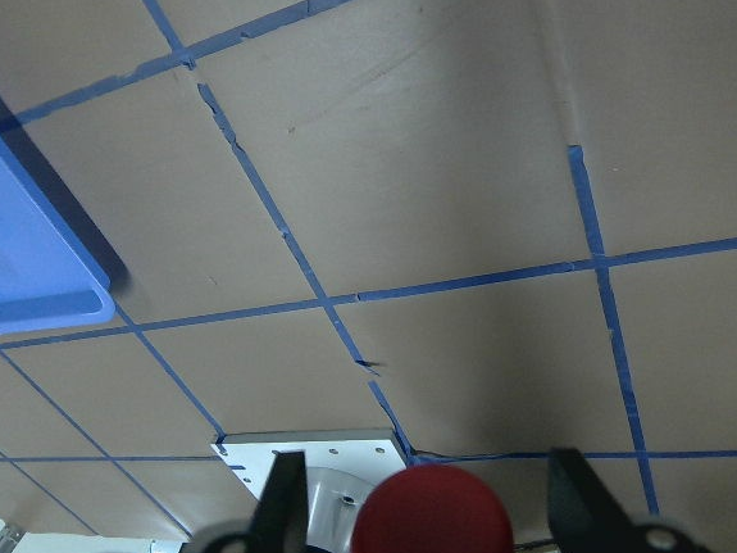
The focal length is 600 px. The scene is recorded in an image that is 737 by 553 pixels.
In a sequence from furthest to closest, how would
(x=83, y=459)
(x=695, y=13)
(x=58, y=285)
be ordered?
(x=83, y=459)
(x=58, y=285)
(x=695, y=13)

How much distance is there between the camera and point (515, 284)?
1.576 feet

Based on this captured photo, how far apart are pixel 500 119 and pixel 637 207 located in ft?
0.377

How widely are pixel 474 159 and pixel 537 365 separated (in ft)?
0.704

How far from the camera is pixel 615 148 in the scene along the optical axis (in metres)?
0.384

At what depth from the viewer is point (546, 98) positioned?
0.374m

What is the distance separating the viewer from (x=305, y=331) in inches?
23.07

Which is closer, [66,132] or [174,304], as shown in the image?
[66,132]

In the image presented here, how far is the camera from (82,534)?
114.0 cm

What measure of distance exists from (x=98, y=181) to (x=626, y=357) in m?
0.478

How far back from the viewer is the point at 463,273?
0.487 metres

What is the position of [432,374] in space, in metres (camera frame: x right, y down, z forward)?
(0.062, 0.095, 0.580)

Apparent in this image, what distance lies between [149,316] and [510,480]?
43.1 cm

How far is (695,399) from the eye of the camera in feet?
1.687

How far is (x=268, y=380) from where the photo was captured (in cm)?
65.6

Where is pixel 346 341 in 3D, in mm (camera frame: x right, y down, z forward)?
(-21, 63, 581)

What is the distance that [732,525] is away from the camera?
24.34 inches

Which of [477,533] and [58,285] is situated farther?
[58,285]

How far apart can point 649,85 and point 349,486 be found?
0.554 meters

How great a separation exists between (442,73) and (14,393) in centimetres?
75.2

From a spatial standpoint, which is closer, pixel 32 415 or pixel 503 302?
pixel 503 302

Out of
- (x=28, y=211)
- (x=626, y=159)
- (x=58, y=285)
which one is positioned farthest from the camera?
(x=58, y=285)

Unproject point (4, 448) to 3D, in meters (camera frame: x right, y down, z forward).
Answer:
(-0.580, 0.274, 0.964)
